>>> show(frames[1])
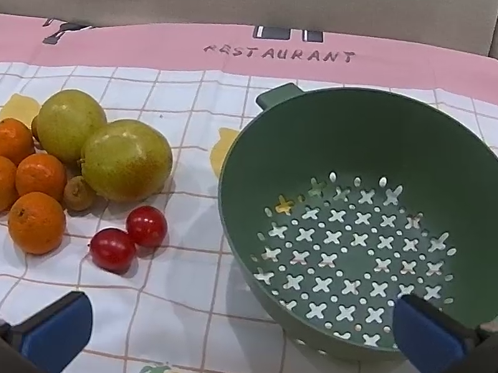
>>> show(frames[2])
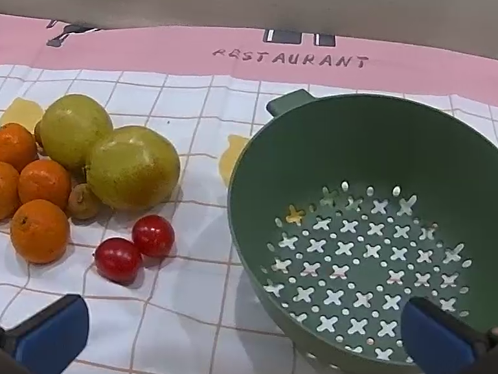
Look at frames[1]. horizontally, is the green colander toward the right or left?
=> right
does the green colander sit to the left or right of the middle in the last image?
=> right
